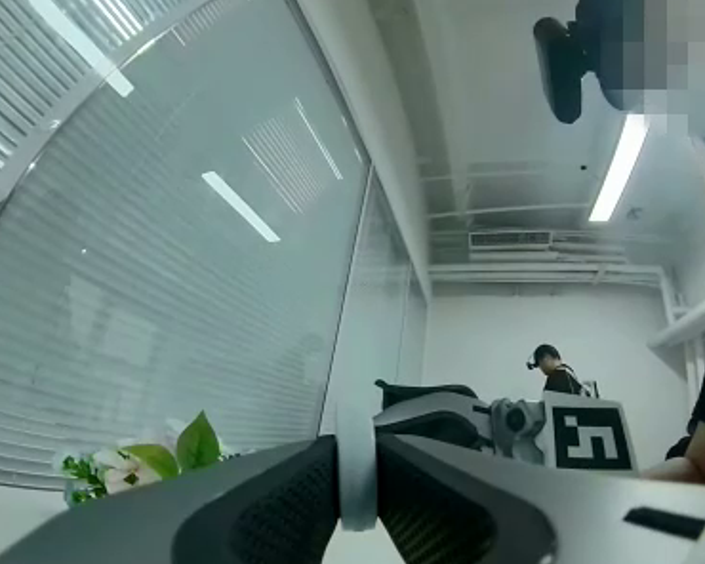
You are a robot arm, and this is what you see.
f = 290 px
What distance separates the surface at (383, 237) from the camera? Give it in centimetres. Around 182.0 centimetres.
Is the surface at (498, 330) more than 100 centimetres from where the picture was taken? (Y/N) Y
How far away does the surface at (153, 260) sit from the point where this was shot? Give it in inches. It's 19.0 inches away.
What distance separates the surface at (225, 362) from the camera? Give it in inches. I'd say 25.4 inches.
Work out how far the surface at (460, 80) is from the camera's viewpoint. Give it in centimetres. I'd estimate 192.9 centimetres.
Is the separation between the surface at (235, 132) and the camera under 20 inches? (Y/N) N
